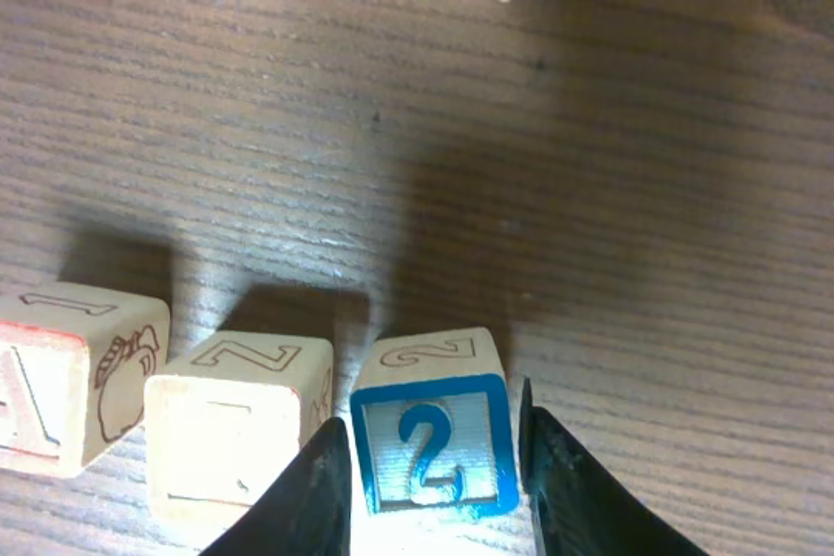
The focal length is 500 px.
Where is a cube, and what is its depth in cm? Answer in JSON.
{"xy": [428, 403], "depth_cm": 9.3}
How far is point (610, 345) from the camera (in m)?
0.12
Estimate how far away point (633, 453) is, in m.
0.13
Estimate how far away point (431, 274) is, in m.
0.12
